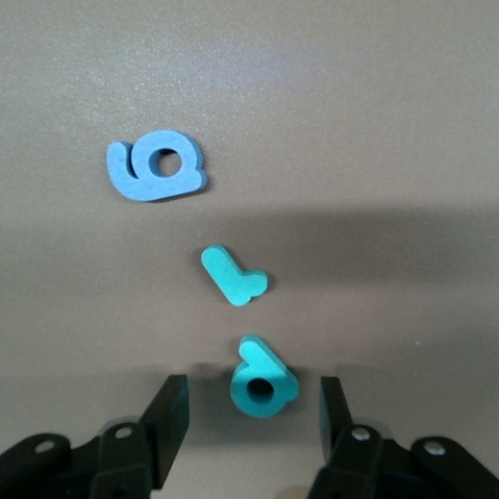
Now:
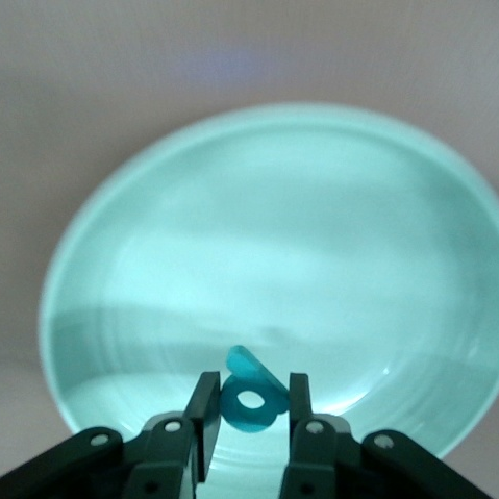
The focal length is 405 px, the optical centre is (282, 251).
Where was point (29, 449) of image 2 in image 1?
out of view
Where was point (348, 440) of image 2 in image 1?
on the gripper
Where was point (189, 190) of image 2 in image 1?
out of view
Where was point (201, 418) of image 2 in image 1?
on the gripper
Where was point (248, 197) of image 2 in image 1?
out of view
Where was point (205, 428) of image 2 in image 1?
on the gripper
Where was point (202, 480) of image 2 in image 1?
on the gripper
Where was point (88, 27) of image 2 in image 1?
out of view
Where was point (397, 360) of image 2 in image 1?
out of view
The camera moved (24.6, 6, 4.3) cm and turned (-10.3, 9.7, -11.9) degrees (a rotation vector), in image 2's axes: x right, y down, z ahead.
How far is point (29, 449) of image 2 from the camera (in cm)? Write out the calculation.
Same point in image 1: out of view, so can't triangulate
Depth ≈ 20.5 cm
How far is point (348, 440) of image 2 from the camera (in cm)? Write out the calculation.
Same point in image 1: it moves with the camera, so can't triangulate
Depth ≈ 12.0 cm
